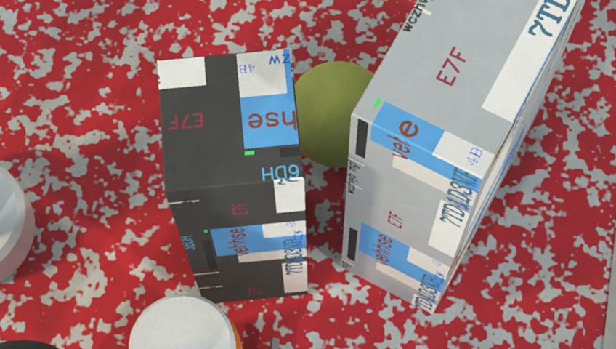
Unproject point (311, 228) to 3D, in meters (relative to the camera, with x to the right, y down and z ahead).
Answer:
(0.002, 0.034, 0.746)

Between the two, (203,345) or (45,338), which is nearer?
(203,345)

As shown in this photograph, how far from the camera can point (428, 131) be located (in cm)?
51.3

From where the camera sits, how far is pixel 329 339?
0.720 meters

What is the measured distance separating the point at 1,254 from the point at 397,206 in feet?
0.852

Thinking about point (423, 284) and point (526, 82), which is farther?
point (423, 284)

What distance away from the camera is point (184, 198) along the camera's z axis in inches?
21.70

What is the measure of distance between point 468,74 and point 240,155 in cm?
11.1

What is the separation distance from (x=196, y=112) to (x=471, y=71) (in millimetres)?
130

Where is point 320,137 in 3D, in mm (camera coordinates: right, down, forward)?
(8, -22, 711)

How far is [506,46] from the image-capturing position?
1.732 ft

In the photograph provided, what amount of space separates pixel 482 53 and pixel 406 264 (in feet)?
0.569

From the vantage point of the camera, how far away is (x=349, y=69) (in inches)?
28.29

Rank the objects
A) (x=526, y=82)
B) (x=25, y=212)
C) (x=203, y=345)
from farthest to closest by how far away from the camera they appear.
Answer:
(x=25, y=212) > (x=203, y=345) > (x=526, y=82)

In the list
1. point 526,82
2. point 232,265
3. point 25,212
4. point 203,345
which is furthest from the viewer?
point 25,212

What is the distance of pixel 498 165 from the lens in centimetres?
59.3

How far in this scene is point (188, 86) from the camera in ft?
1.833

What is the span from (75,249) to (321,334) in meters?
0.165

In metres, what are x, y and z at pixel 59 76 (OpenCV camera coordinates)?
(-0.166, -0.065, 0.786)

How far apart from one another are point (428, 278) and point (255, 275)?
10.0 cm

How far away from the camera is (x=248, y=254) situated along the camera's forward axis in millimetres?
642

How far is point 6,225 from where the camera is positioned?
0.711 m

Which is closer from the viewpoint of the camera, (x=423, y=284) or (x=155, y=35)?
(x=423, y=284)
